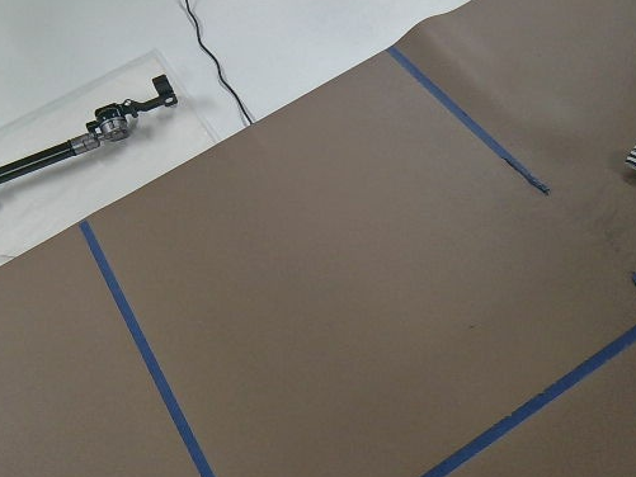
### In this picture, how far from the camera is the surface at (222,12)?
91.4 centimetres

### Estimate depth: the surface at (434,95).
65.8 centimetres

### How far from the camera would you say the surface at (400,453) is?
48.2 centimetres

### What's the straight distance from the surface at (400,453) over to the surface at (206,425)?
16.6 centimetres

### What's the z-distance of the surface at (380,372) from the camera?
51.6 centimetres

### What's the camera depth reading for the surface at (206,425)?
50.8 centimetres

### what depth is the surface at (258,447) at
49.5 centimetres

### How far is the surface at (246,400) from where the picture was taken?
51.5 centimetres

